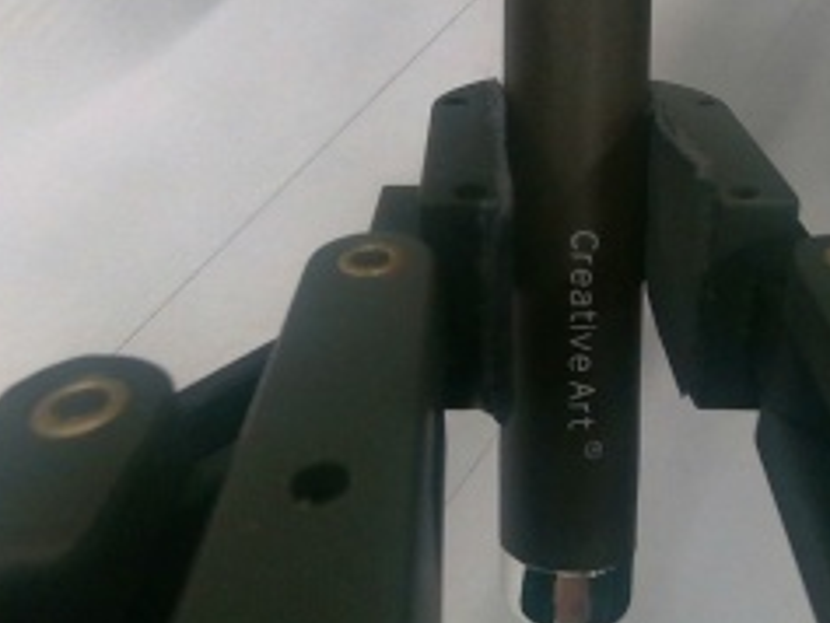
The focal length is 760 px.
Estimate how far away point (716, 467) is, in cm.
19.0
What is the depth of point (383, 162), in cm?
22.7
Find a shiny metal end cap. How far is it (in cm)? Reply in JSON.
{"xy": [565, 600], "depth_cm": 10.1}
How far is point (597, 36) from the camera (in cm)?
10.1
